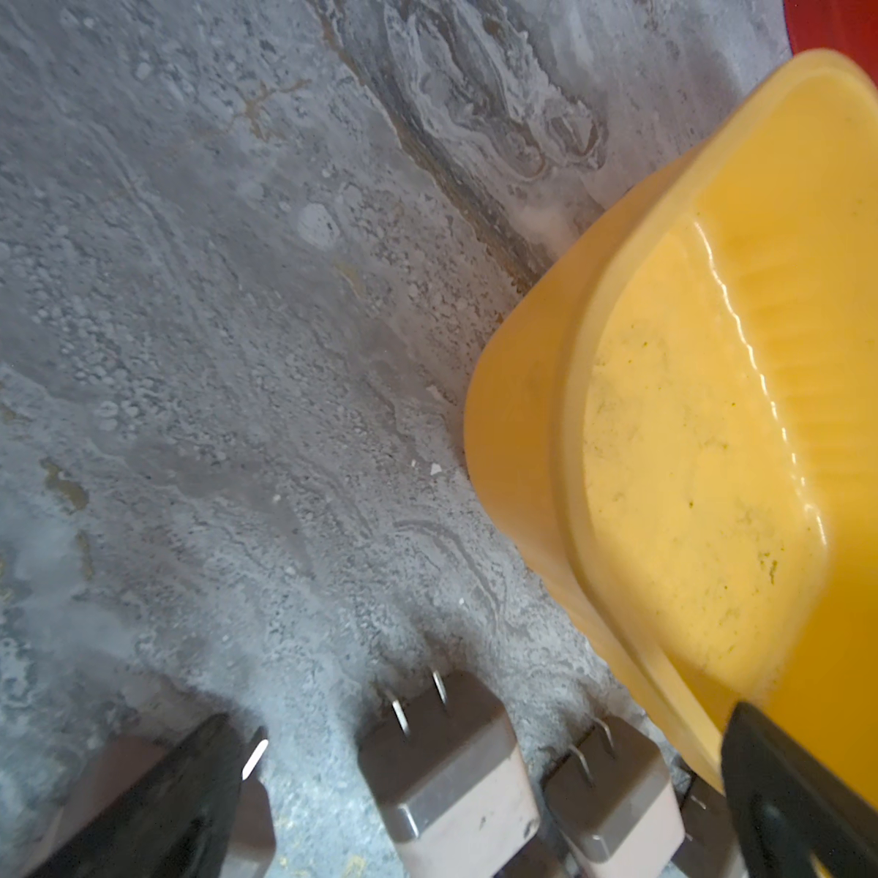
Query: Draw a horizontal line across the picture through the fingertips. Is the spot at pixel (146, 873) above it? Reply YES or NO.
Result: NO
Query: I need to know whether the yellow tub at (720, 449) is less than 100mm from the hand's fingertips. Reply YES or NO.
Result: NO
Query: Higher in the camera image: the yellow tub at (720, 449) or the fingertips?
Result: the yellow tub at (720, 449)
